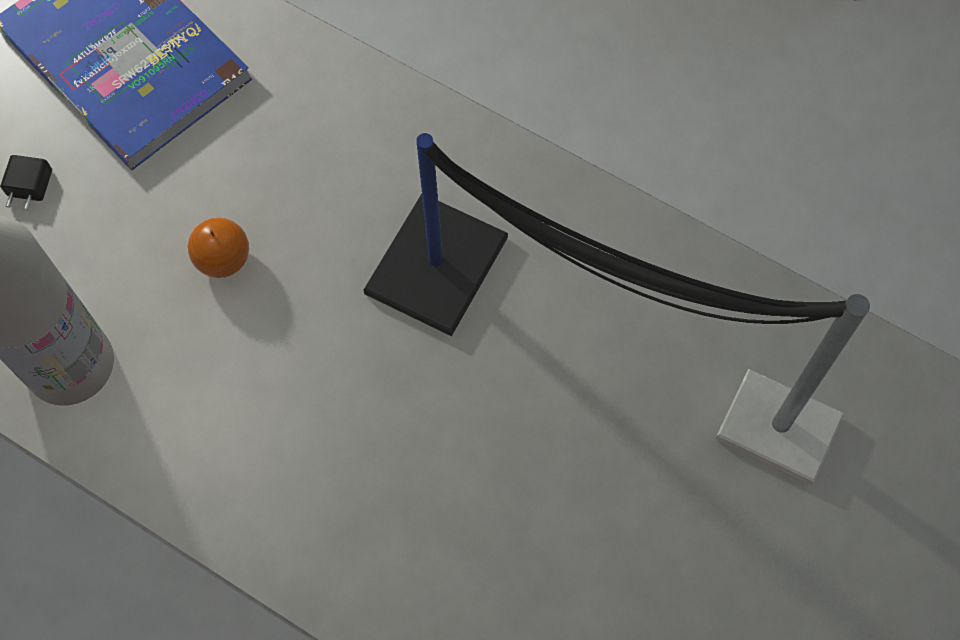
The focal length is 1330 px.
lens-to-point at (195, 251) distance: 1.30 metres
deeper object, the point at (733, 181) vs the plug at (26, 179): The point at (733, 181)
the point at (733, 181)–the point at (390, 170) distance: 0.86 metres
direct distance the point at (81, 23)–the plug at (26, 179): 0.19 metres
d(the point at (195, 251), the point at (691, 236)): 0.49 metres
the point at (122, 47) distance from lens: 1.41 metres
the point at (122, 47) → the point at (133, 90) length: 0.06 metres
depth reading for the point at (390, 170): 1.38 metres
